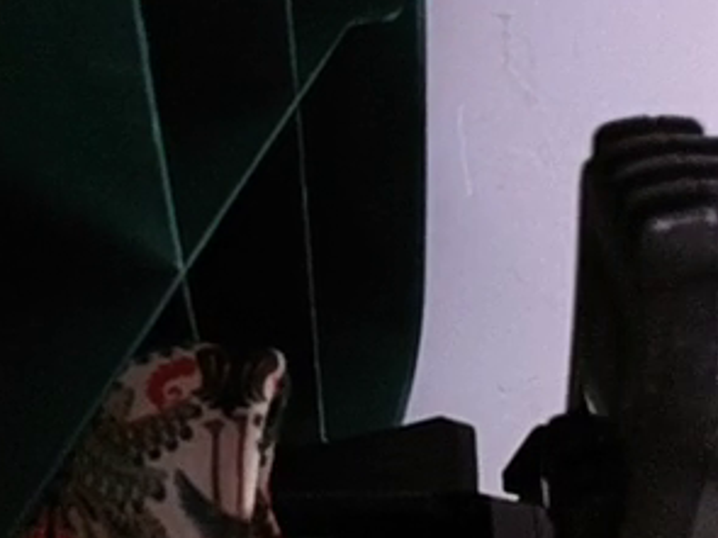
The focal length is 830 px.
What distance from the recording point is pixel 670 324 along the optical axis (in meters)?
0.065

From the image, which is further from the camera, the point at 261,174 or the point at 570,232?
the point at 570,232

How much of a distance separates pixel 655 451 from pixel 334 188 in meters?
0.175

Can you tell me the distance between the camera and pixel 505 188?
803 mm

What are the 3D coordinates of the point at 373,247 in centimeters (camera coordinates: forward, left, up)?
(24.9, -0.4, 0.7)

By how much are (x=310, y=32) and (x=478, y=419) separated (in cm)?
65.0

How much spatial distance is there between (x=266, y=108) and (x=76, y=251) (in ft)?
0.183

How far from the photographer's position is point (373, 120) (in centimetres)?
22.6

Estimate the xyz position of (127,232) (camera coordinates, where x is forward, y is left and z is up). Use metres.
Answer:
(0.111, 0.032, 0.005)

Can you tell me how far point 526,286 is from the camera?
79.4 centimetres

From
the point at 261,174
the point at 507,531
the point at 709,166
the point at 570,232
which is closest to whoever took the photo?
the point at 709,166

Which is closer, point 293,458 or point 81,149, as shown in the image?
point 81,149

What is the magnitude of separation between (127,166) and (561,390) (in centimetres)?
72.7

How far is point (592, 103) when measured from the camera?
0.790m

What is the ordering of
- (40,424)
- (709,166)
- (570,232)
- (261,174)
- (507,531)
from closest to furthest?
(709,166), (40,424), (507,531), (261,174), (570,232)

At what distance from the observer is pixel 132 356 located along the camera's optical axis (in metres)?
0.106

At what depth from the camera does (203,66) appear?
161mm

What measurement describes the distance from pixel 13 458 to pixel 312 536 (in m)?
0.062

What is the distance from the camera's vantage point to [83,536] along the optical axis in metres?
0.091

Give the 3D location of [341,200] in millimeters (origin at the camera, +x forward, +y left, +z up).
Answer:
(241, 5, 20)

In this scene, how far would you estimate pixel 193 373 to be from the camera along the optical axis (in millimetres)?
104

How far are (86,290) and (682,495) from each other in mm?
82
